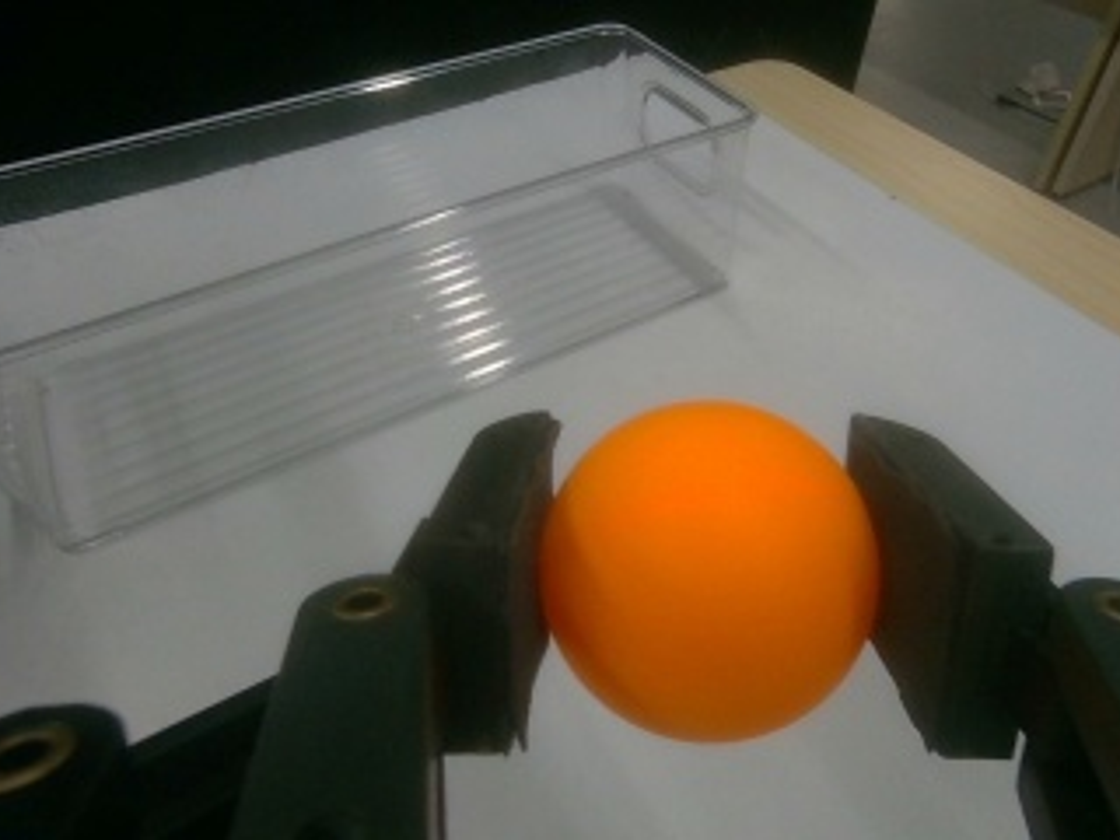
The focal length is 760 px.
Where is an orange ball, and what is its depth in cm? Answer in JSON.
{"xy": [708, 544], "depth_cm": 6.8}
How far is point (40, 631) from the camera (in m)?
0.210
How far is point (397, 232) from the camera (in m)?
0.216
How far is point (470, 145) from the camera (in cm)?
31.5
